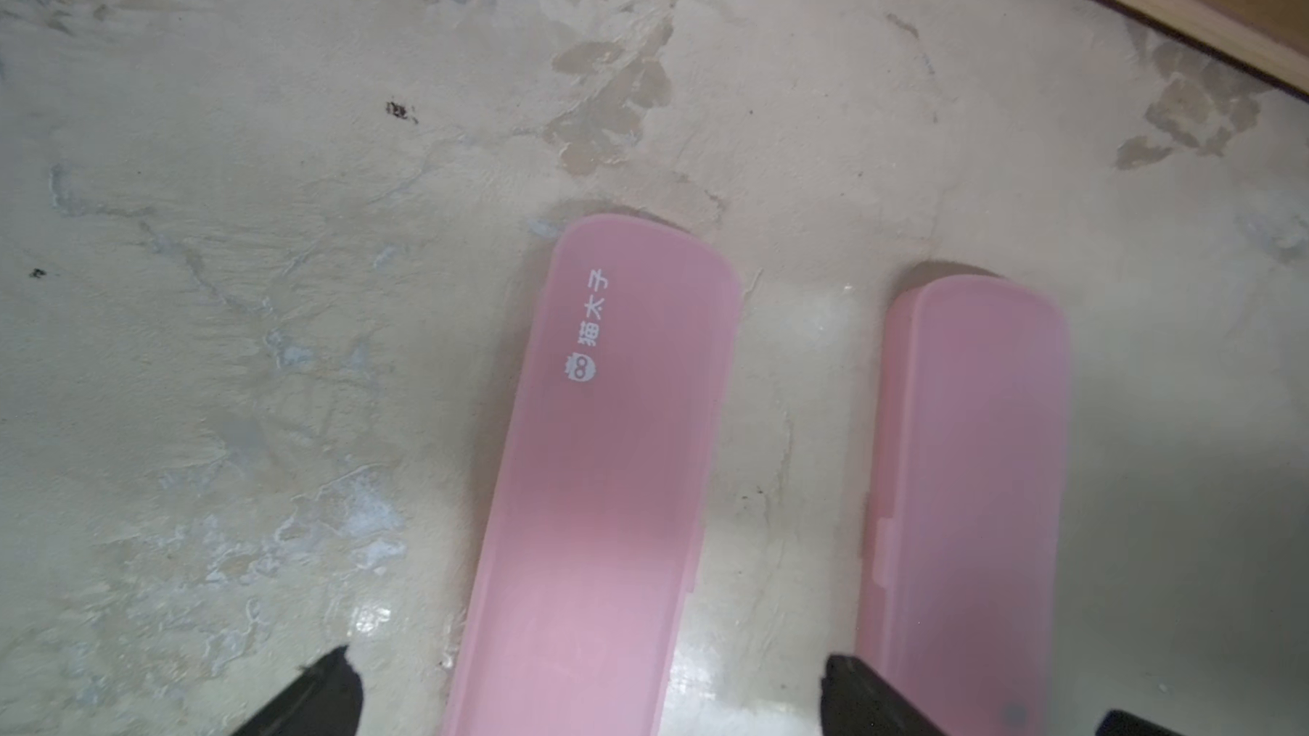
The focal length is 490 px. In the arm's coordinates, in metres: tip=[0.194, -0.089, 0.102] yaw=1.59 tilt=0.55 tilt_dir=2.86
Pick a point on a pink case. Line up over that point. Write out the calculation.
Pink case: at (591, 547)
Where the gripper would land: (561, 573)
Error right in the picture ≈ 0.010 m
Error up in the picture ≈ 0.008 m
Picture right, in the arm's axes = (cos(yaw), sin(yaw)) = (cos(1.59), sin(1.59)) = (-0.019, 1.000)
Picture up, in the arm's axes = (-sin(yaw), cos(yaw)) = (-1.000, -0.019)
Move = error right × picture right + error up × picture up = 0.010 × (-0.019, 1.000) + 0.008 × (-1.000, -0.019) = (-0.008, 0.010) m
Goal = tip + move = (0.194, -0.089) + (-0.008, 0.010) = (0.186, -0.079) m
Distance to move = √((-0.008)² + 0.010²) = 0.013 m
Lined up before the move (within 0.02 m)? 0.013 < 0.02, so yes
